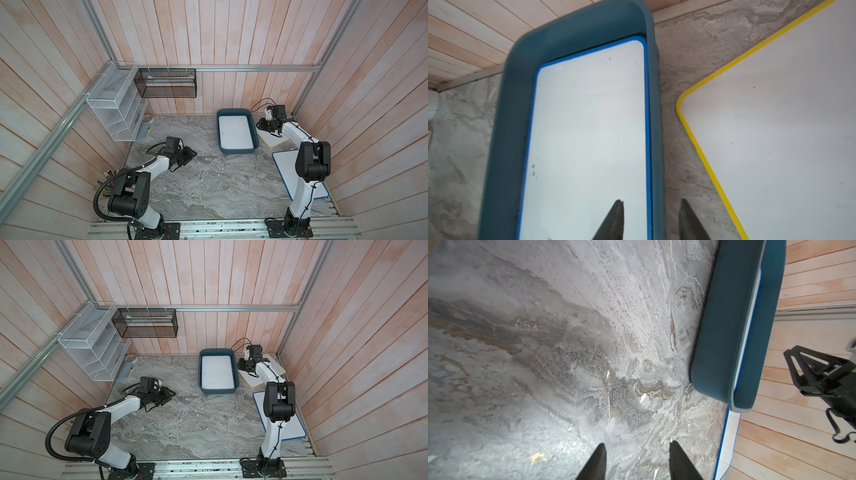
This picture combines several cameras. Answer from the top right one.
Relative to the gripper, the yellow-edged whiteboard seen at 795,137 is on the right.
To reach the blue-edged whiteboard seen at 590,137, the hand has to go left.
Along where the gripper points, the separation between its tips and the blue-edged whiteboard seen at 590,137 is 10 cm.
The axial distance from the jaws to the yellow-edged whiteboard seen at 795,137 is 8 cm.
